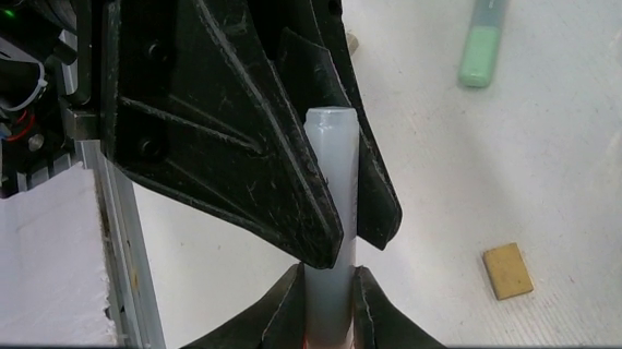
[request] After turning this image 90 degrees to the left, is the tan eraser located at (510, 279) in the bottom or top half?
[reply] top
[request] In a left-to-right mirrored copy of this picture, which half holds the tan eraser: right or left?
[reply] left
